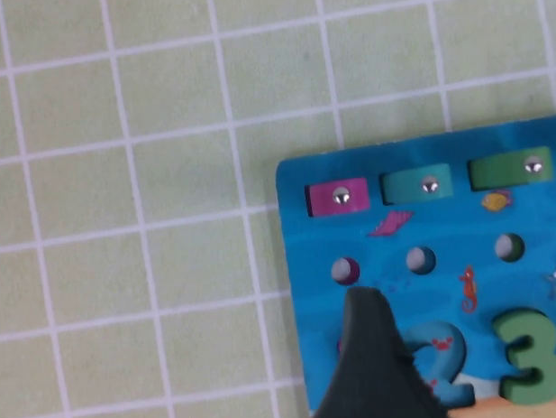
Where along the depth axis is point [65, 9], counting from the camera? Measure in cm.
~25.0cm.
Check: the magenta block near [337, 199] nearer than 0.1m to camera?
No.
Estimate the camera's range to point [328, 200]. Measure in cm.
~22.0cm.
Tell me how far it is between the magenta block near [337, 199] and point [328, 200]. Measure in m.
~0.004m.
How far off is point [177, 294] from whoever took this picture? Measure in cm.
~24.4cm.
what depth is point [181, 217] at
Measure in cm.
~24.4cm.
